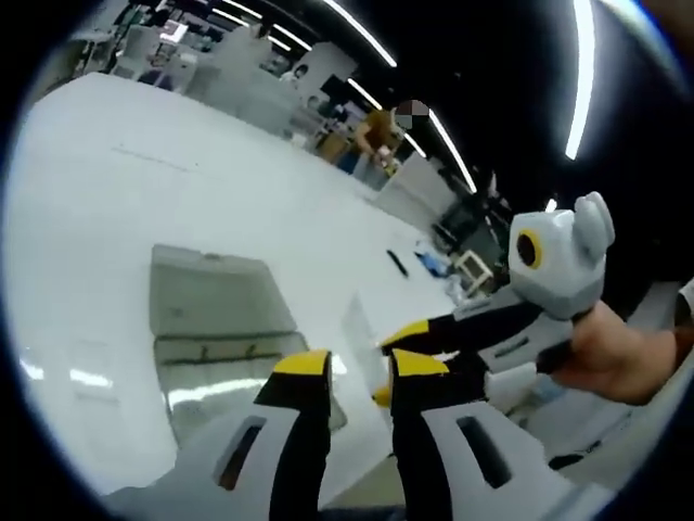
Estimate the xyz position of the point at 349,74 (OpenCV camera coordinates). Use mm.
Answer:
(-155, -3609, 3665)

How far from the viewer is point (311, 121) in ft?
8.182

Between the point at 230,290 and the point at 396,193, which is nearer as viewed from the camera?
the point at 230,290

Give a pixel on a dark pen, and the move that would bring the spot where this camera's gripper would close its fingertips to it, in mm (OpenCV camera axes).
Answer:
(397,262), offset (136, -18, 636)

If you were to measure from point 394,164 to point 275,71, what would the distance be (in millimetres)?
3464

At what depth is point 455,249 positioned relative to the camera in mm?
2094

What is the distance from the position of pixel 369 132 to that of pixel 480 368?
1808 millimetres

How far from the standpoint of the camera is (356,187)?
124.2cm

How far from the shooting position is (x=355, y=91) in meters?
3.780

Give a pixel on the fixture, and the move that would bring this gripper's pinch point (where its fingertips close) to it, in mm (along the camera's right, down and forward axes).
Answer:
(217, 316), offset (-145, 17, 80)

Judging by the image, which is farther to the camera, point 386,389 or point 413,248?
point 413,248

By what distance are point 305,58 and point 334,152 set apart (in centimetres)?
204.5

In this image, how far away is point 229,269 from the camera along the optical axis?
0.868 feet

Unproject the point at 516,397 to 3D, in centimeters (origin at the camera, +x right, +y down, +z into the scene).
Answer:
(9.3, 8.5, 9.0)

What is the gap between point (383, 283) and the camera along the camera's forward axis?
0.588m

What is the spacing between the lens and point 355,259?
0.580 metres

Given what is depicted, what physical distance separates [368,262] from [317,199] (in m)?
0.264

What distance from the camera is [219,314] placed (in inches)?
8.22

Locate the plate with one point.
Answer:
(363, 326)

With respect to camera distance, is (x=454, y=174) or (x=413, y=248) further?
(x=454, y=174)
